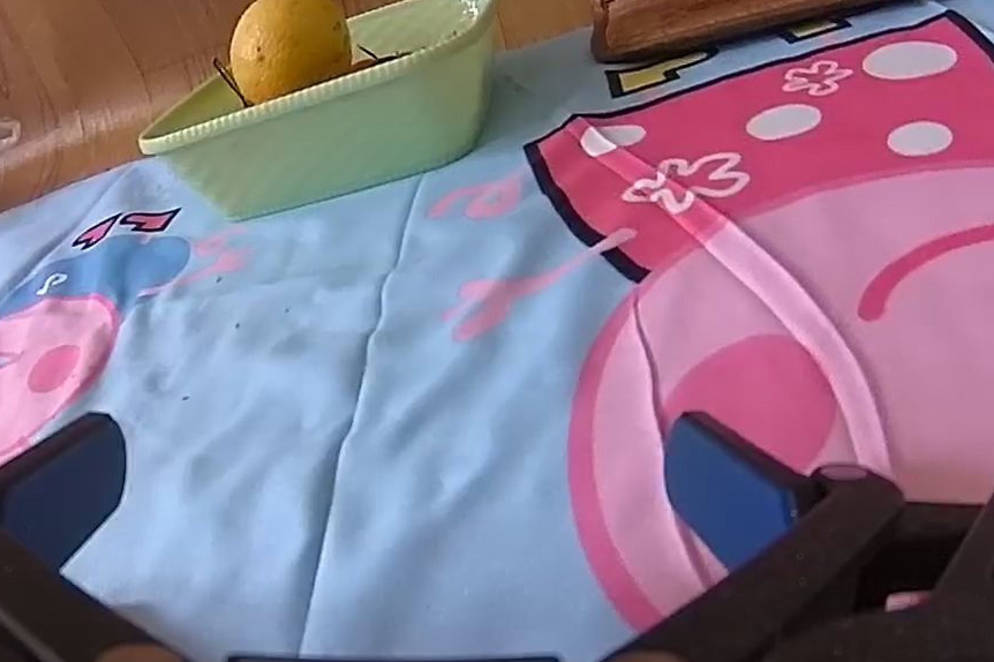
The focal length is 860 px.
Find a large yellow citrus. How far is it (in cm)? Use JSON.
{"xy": [294, 37], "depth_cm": 41.3}
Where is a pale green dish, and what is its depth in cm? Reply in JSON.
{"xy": [390, 120], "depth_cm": 36.3}
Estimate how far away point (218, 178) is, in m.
0.39
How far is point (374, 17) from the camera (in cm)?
50.6
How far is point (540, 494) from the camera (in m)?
0.19
